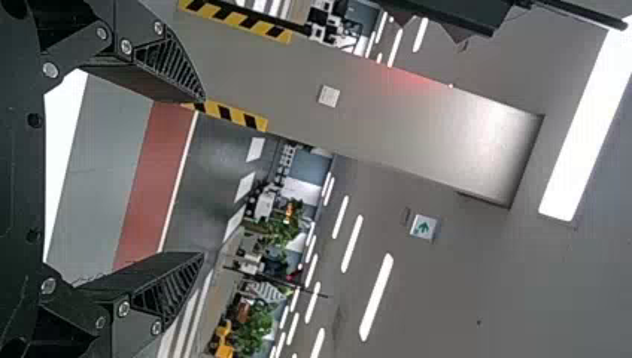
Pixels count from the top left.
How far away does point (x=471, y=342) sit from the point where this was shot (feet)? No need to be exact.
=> ~8ft
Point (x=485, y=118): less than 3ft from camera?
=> No
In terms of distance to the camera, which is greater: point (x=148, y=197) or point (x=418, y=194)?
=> Point (x=418, y=194)
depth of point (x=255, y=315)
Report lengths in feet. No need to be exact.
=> ~22ft
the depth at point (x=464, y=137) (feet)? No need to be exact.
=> ~7ft
